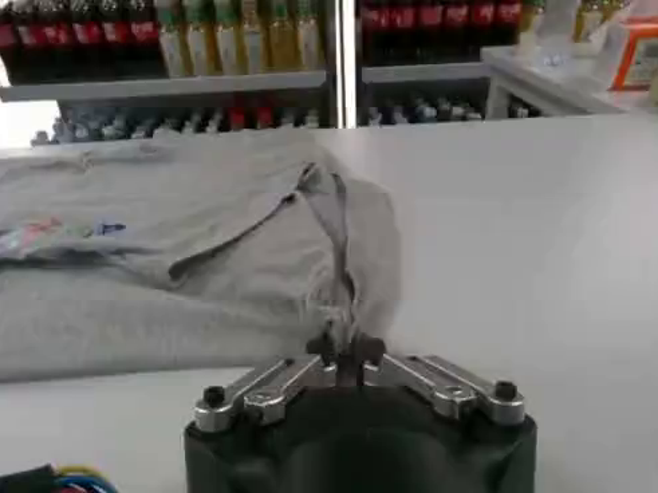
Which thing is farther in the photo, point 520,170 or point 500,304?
point 520,170

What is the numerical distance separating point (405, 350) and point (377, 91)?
4.320ft

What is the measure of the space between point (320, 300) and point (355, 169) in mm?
219

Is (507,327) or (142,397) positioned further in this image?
(507,327)

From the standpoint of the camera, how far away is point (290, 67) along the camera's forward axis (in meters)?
1.223

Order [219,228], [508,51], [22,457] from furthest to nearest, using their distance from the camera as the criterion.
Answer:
[508,51], [219,228], [22,457]

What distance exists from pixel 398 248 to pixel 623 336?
5.61 inches

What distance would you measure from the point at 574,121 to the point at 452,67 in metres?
0.732

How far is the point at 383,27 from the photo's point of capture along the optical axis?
3.886ft

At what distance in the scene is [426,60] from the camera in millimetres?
1212

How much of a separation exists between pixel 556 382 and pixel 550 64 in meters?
0.847

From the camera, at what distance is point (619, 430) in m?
0.183

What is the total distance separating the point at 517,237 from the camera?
12.48 inches

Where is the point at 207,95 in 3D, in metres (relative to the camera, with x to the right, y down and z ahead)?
(-0.384, -0.474, 1.408)

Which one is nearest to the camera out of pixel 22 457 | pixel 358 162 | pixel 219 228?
pixel 22 457

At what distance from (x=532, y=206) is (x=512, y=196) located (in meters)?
0.023

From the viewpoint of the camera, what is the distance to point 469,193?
383 millimetres

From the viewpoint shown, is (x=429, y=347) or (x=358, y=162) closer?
(x=429, y=347)

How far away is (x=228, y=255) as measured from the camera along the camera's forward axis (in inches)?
12.01

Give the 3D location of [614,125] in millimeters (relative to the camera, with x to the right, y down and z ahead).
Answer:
(344, -146, 528)

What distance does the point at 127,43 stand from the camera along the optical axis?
117.4 centimetres

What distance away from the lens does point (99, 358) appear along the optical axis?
230 millimetres

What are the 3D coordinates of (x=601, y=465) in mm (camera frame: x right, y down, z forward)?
(107, 86, 170)
